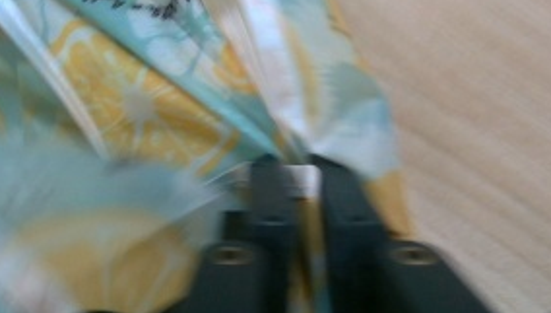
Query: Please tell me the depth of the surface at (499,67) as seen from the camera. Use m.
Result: 0.150 metres
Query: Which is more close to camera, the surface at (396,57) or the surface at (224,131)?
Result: the surface at (224,131)
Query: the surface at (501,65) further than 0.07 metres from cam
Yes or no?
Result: yes
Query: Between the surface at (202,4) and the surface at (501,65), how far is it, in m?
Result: 0.105 metres
